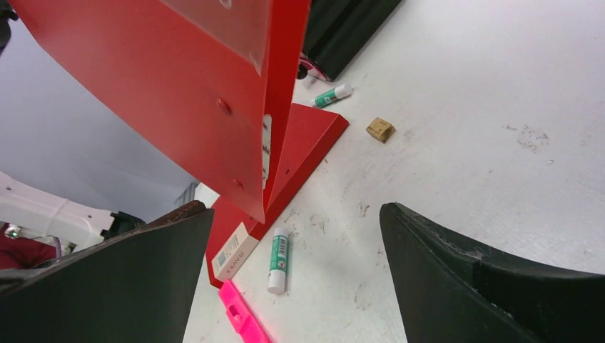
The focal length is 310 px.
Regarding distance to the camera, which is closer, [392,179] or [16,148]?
[392,179]

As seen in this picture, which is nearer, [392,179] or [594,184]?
[594,184]

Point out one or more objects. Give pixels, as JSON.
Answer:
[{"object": "binder", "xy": [178, 78]}]

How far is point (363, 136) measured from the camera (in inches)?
15.95

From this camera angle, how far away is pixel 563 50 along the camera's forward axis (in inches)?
10.20

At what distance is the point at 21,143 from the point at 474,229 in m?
0.95

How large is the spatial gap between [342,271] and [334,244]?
0.116ft

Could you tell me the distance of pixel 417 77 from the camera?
0.39 metres

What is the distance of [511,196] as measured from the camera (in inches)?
8.91

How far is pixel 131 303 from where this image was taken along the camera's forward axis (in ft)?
0.26

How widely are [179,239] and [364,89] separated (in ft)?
1.35

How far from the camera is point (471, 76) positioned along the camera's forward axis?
320 millimetres

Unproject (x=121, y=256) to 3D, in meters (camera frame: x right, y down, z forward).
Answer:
(-0.046, 0.022, 0.080)

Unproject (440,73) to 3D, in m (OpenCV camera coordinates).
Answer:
(0.164, -0.113, 0.359)

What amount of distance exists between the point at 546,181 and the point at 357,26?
1.348ft

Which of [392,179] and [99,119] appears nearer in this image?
[392,179]

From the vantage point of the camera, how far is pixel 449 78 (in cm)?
34.4

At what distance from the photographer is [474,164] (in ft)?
0.86
